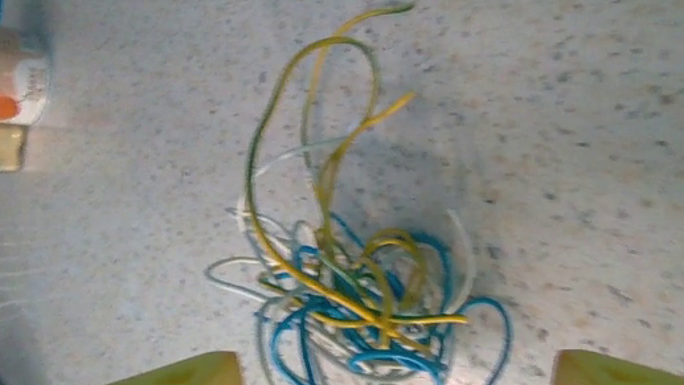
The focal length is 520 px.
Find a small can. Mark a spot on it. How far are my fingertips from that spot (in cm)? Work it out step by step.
Where the fingertips would meet: pixel (397, 377), depth ≈ 9.3 cm
Small can: pixel (7, 68), depth ≈ 36.7 cm
Forward = object depth - fingertip depth = 36.7 - 9.3 = 27.4 cm
Right of the fingertips ≈ -27.5 cm
Down from the fingertips ≈ -11.9 cm
Total distance = √(forward² + right² + down²) = √(27.4² + (-27.5)² + (-11.9)²) = 40.6 cm
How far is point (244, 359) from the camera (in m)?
0.243
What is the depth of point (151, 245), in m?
0.296
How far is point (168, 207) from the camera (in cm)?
28.6
